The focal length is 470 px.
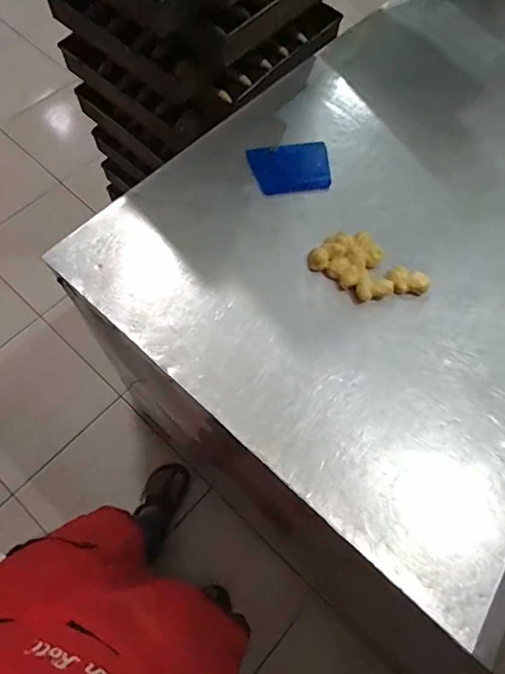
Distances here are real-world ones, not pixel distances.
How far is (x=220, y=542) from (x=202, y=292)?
0.904 metres

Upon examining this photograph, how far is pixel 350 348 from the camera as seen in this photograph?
0.631 meters

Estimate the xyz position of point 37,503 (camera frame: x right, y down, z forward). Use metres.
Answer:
(-0.595, 0.460, 1.293)

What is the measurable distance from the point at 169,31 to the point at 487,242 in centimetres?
59.2

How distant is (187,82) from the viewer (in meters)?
0.903

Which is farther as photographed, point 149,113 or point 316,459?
point 149,113

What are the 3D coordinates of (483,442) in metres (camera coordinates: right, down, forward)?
(0.293, 0.133, 0.592)

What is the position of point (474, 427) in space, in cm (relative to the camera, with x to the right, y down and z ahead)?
(28.4, 11.6, 59.8)

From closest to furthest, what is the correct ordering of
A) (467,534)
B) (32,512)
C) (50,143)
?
(467,534)
(32,512)
(50,143)

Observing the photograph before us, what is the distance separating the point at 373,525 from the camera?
0.547 metres

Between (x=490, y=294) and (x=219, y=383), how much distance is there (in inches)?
15.97

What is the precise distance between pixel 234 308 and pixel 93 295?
19.4 cm

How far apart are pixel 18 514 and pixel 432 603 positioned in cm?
113.4

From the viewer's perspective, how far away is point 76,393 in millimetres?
1438

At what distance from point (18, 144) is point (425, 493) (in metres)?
1.943

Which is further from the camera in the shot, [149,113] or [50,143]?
[50,143]

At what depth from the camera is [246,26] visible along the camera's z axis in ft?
2.493

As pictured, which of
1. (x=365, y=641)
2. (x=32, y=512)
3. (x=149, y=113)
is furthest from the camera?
(x=32, y=512)

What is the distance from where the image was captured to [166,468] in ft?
4.299

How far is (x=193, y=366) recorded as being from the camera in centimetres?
61.2

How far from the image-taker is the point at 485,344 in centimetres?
63.7

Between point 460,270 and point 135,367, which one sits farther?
point 135,367

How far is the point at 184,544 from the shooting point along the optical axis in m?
1.295
